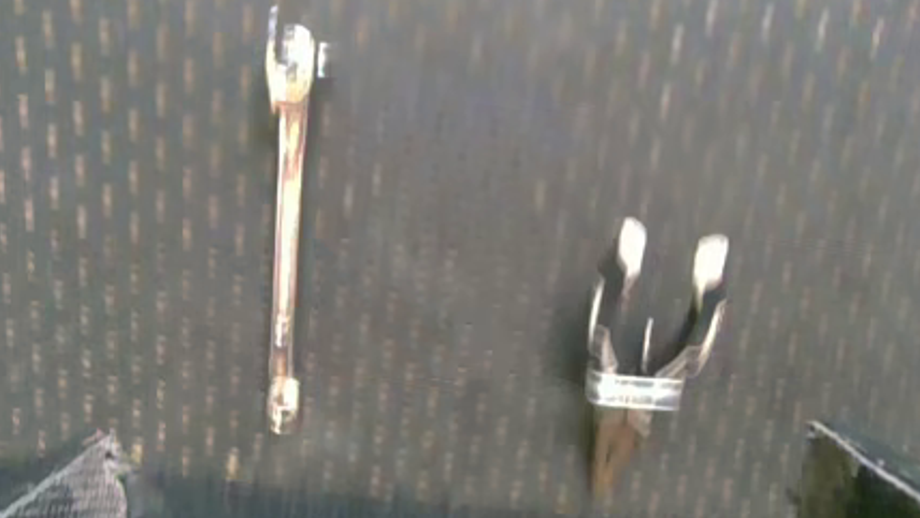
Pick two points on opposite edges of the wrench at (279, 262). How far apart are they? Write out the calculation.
True span ≈ 20.3 cm
Endpoints: (268, 411), (297, 27)
Span in the image = √((297 - 268)² + (411 - 27)²) = 385 px
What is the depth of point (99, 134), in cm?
33.3
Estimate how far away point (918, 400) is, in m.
0.385
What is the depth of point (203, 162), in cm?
33.7
